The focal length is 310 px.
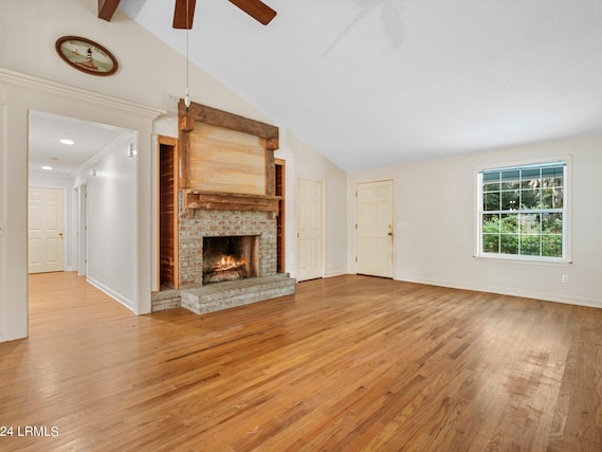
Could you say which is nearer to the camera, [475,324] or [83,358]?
[83,358]

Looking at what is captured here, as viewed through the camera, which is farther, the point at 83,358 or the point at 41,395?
the point at 83,358

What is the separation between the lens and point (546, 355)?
100 inches

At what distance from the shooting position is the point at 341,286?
218 inches

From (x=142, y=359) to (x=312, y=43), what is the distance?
144 inches

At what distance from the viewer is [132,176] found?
13.2 feet

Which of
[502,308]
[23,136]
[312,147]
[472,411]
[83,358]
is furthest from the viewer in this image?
[312,147]

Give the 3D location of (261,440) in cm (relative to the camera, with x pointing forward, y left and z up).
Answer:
(159, 20, -111)

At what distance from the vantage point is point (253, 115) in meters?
5.11

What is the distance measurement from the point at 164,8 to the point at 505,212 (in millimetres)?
5584

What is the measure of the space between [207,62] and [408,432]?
4.83 meters

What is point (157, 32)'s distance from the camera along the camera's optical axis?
4051 millimetres

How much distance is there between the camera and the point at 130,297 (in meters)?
4.10

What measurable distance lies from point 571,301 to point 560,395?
3095 mm

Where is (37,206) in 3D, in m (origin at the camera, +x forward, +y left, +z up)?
(7.65, 6.33, 0.46)

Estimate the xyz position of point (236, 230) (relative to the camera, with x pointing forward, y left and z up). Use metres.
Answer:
(4.86, 1.00, -0.07)

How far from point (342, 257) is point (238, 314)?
350cm

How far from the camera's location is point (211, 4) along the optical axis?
3494 mm

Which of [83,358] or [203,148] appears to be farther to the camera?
[203,148]

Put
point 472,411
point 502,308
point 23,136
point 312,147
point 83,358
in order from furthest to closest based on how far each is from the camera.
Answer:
point 312,147 > point 502,308 > point 23,136 > point 83,358 > point 472,411

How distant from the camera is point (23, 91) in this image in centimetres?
309

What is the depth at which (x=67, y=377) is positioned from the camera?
2.32 m

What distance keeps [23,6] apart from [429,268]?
6.48 m
